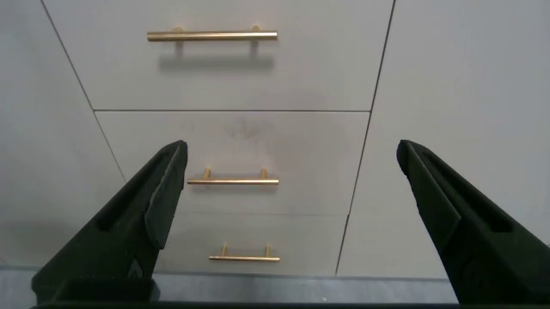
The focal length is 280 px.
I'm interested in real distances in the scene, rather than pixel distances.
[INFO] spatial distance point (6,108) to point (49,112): 6.1 centimetres
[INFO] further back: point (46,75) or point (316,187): Point (316,187)
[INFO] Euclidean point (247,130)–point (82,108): 23.9 centimetres
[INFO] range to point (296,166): 46.7 centimetres
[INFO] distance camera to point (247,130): 41.9 centimetres
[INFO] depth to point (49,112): 40.1 centimetres
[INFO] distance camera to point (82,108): 39.5 centimetres
